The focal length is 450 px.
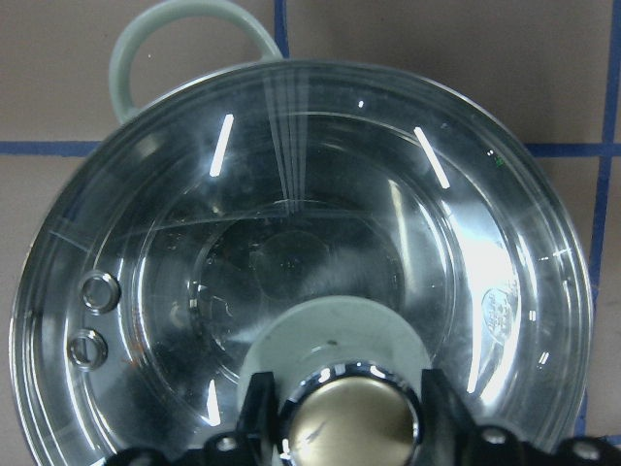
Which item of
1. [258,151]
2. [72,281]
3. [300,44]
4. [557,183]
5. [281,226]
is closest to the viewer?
[72,281]

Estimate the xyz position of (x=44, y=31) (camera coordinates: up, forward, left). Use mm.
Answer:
(125, 279, 169)

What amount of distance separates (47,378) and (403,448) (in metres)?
0.143

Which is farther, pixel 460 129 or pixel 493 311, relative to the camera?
pixel 493 311

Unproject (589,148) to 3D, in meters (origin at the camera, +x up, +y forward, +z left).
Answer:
(0.061, 0.325, -0.200)

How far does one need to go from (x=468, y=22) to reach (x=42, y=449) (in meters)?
0.337

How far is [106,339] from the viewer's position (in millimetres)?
202

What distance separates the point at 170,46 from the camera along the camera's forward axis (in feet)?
0.941

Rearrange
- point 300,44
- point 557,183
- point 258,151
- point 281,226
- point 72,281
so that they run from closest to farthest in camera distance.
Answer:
1. point 72,281
2. point 258,151
3. point 281,226
4. point 300,44
5. point 557,183

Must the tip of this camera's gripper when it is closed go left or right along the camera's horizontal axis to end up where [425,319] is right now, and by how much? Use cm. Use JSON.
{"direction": "right", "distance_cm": 4.9}

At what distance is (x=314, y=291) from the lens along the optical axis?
252 mm

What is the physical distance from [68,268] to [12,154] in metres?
0.155

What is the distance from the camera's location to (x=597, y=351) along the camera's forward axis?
0.351 meters

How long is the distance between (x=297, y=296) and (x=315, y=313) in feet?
0.278

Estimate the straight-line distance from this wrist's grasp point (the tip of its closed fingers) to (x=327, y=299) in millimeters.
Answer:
35

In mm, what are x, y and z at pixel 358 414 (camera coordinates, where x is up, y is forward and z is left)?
(-54, 134, -13)

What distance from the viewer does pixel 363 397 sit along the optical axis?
13.4 cm

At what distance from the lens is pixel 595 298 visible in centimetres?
34.3

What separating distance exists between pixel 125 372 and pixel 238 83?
0.465 ft

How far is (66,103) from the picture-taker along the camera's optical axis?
0.939 ft

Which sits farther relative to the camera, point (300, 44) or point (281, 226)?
point (300, 44)

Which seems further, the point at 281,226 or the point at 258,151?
the point at 281,226

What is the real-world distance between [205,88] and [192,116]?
0.042ft

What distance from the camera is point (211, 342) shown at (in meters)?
0.245

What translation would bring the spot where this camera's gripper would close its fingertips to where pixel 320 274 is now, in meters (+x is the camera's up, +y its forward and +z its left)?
(0.035, 0.089, 0.009)

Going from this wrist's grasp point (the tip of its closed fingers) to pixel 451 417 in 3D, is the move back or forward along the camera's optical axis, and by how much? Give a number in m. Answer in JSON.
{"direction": "back", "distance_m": 0.038}

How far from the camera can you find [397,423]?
5.30 inches
